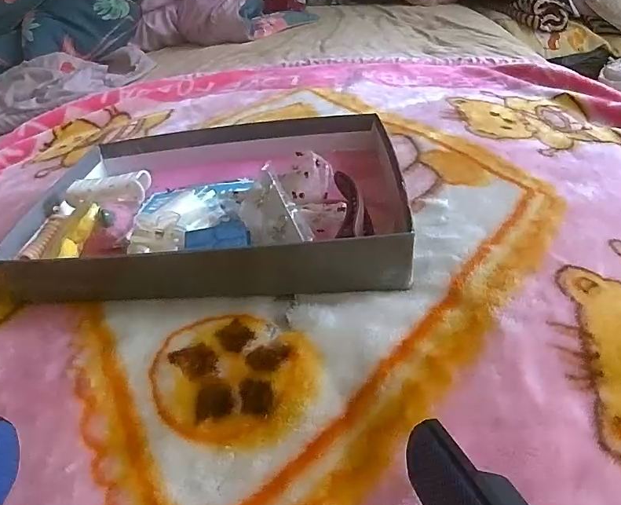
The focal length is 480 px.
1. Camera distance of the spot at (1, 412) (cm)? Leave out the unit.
23.1
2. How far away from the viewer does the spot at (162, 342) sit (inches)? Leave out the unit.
10.7
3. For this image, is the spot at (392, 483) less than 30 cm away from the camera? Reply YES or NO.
YES
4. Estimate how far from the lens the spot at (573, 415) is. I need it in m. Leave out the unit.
0.206
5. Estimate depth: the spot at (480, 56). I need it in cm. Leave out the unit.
76.9
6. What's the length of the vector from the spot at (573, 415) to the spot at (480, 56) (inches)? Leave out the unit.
28.5
